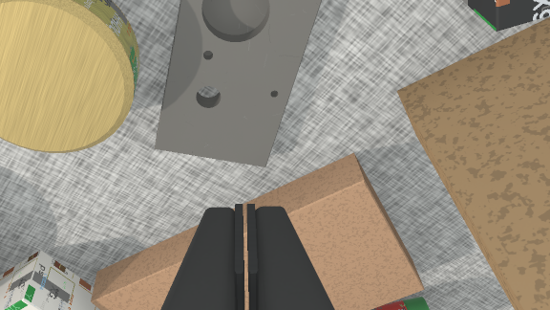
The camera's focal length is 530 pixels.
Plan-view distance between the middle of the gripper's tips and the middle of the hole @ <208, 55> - 1.1 inches
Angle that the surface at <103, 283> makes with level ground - 90 deg
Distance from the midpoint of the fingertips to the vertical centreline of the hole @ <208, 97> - 2.0 inches
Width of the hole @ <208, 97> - 0.5 inches
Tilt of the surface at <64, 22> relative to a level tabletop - 0 deg
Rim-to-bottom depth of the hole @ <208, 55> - 0.2 inches
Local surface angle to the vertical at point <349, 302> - 90 deg
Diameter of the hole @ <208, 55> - 0.2 inches
